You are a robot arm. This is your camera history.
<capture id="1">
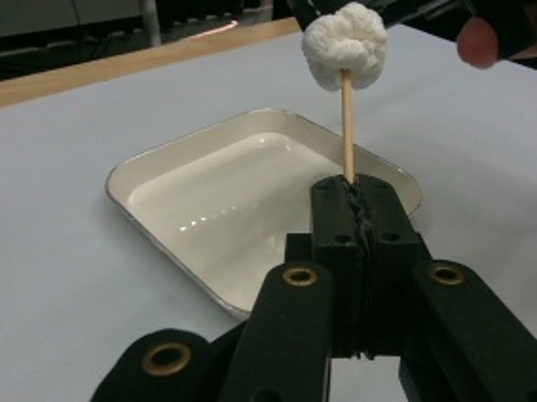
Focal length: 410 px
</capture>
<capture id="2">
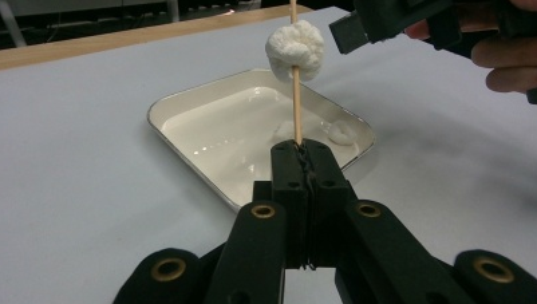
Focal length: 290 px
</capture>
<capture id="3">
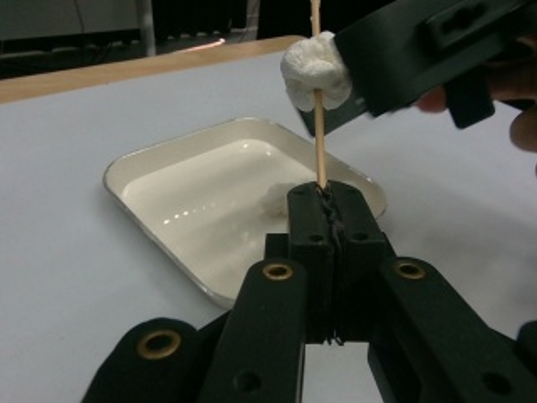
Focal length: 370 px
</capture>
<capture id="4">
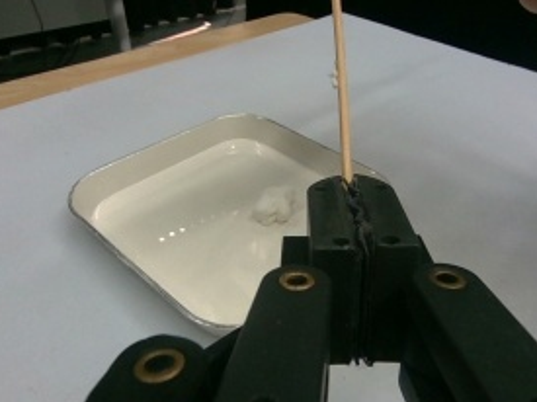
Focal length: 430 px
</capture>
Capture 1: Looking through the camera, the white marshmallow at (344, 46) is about 9.3 centimetres away.
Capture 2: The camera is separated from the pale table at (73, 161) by 21.3 centimetres.
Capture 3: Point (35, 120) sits 31.4 centimetres from the camera.
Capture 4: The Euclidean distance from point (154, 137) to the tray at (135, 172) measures 5.9 centimetres.
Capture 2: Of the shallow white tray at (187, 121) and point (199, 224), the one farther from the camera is the shallow white tray at (187, 121).
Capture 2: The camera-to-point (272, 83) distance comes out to 31.4 centimetres.
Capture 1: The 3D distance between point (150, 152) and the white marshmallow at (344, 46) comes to 20.3 centimetres.
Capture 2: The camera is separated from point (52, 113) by 25.1 centimetres.
